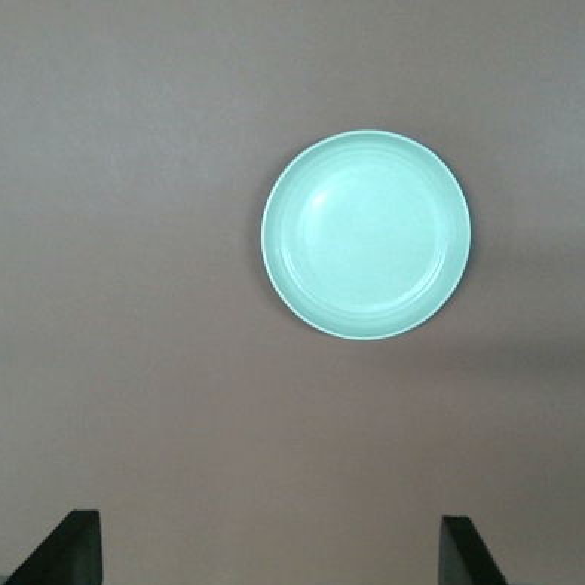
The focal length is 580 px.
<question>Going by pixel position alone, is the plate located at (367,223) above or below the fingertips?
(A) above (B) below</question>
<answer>(A) above</answer>
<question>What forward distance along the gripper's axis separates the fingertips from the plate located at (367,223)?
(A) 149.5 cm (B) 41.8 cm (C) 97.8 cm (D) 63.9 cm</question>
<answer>(B) 41.8 cm</answer>
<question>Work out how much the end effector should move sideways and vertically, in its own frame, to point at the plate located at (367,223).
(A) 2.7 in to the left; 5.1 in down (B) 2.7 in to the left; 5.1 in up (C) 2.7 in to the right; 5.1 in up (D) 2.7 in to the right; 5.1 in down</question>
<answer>(C) 2.7 in to the right; 5.1 in up</answer>
